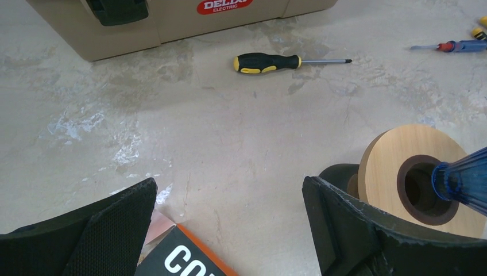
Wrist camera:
> What distance is the blue ribbed cone dripper from the robot's fingertips?
15.9 centimeters.
> Looking at this frame, how far are the fingertips from the screwdriver at [252, 62]?
24.8 centimeters.
